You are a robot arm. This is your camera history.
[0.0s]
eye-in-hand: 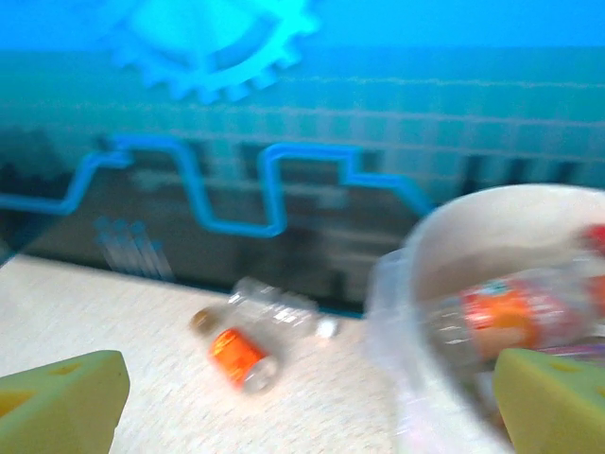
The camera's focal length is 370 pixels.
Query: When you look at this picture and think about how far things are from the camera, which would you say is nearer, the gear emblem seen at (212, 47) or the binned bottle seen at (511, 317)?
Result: the binned bottle
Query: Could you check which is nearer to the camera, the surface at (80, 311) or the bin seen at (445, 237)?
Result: the bin seen at (445, 237)
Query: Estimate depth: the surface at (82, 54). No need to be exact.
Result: 0.43 m
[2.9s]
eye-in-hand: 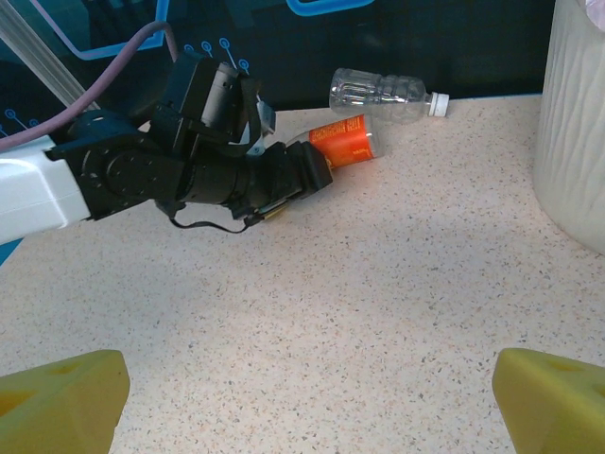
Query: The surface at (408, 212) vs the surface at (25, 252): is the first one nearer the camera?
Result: yes
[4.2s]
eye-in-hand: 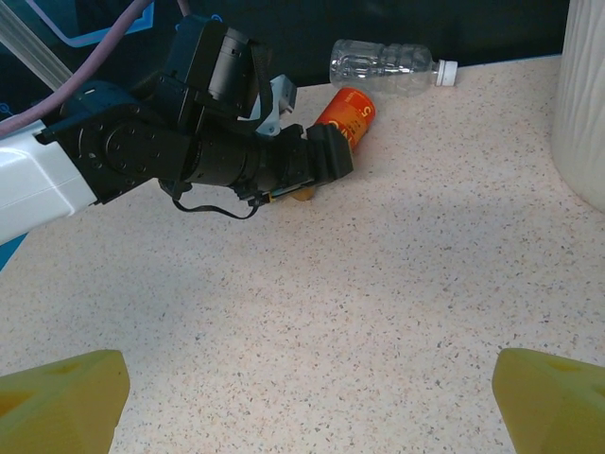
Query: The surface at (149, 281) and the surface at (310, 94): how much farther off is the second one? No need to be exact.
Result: 0.10 m
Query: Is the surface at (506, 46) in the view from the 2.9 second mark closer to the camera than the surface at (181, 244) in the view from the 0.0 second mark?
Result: yes
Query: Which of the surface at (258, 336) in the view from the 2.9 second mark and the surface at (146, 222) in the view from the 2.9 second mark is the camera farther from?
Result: the surface at (146, 222) in the view from the 2.9 second mark
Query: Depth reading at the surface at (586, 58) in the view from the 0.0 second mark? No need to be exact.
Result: 0.30 m
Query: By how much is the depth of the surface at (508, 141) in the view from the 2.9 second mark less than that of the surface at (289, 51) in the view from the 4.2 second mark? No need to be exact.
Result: 0.12 m
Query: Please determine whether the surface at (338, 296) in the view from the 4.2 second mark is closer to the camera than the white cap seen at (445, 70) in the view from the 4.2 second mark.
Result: yes
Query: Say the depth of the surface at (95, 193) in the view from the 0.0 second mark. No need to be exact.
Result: 0.58 m
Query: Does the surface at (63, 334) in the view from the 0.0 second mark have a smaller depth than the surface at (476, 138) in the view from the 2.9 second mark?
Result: no
